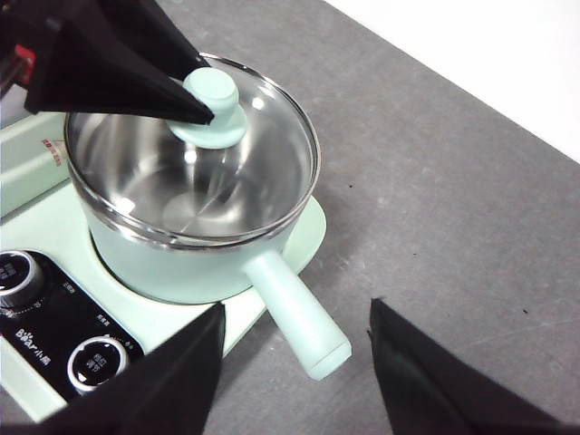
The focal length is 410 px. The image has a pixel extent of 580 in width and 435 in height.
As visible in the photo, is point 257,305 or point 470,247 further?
point 470,247

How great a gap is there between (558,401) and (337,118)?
1.274 feet

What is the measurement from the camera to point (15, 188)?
29.1cm

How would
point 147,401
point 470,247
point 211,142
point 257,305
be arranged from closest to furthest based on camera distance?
point 147,401 → point 211,142 → point 257,305 → point 470,247

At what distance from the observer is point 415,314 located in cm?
40.0

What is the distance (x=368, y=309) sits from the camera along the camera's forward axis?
1.282 ft

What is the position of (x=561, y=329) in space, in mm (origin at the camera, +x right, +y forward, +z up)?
(277, 430, -119)

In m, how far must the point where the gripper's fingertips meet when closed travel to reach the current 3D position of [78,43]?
0.143

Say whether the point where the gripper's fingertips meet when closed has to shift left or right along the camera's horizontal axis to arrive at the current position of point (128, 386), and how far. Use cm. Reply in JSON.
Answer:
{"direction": "left", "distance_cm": 3.3}

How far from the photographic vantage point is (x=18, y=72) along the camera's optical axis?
17.0 centimetres

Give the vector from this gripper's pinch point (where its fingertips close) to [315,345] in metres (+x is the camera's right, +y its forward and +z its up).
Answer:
(0.010, 0.112, -0.045)

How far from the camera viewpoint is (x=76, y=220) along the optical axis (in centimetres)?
31.1

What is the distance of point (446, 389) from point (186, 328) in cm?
6.1

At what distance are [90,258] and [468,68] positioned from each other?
0.574m

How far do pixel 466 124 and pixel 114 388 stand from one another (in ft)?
1.978

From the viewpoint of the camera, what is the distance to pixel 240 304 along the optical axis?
30.6cm

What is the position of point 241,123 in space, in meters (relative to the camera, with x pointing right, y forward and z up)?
(-0.035, 0.258, 0.059)

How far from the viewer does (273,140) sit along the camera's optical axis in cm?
28.4

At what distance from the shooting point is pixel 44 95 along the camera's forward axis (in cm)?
17.8

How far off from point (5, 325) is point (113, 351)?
2.99 inches

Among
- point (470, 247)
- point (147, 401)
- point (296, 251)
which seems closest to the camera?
point (147, 401)

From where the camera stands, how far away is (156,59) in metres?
0.243

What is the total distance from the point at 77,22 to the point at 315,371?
0.673ft

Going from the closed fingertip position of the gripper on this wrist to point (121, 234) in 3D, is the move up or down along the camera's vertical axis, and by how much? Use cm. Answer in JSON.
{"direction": "up", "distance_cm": 2.0}

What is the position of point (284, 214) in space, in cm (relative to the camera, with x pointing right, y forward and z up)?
(-0.8, 25.7, 0.1)

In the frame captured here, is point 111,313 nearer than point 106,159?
No

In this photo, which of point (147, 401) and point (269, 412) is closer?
point (147, 401)
